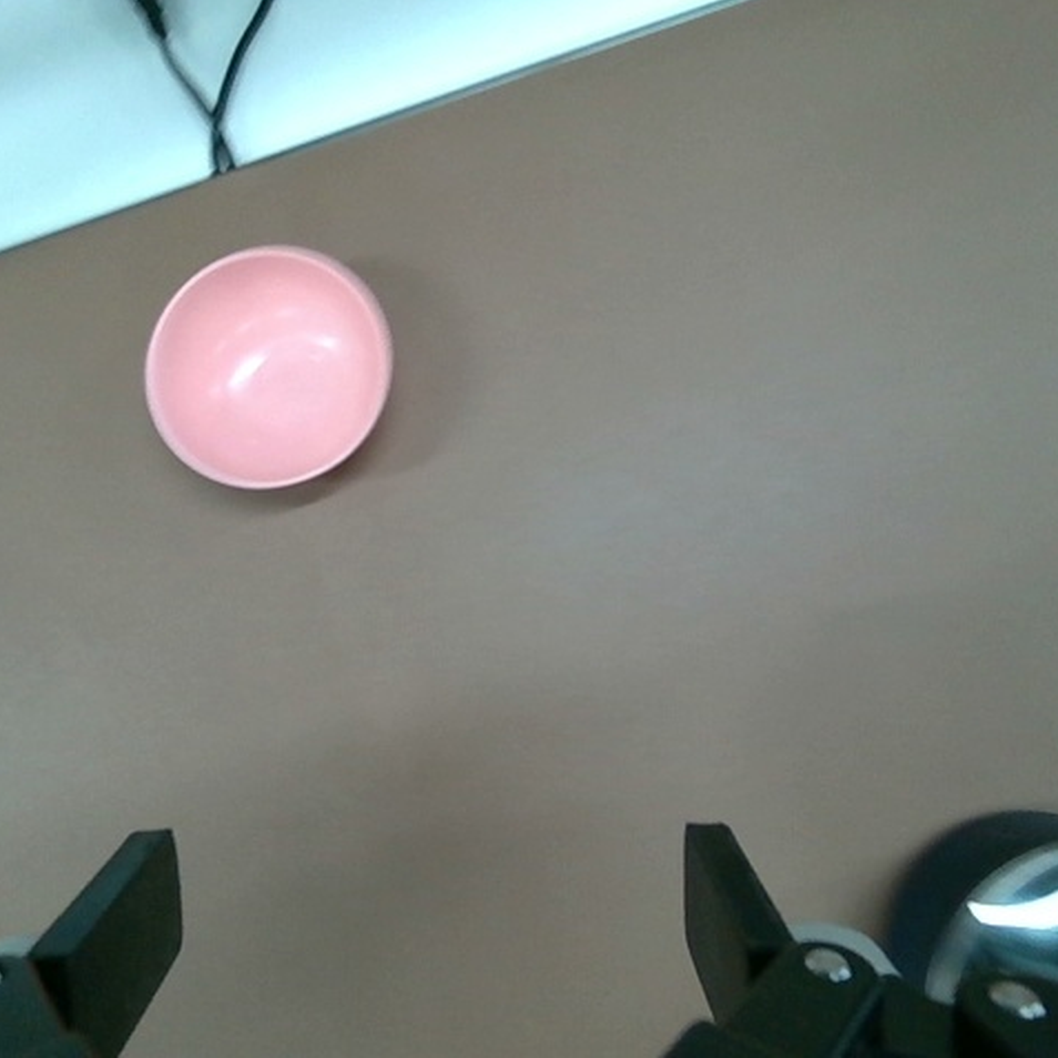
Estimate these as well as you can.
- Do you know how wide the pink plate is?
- About 139 millimeters
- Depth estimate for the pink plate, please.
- About 511 millimeters
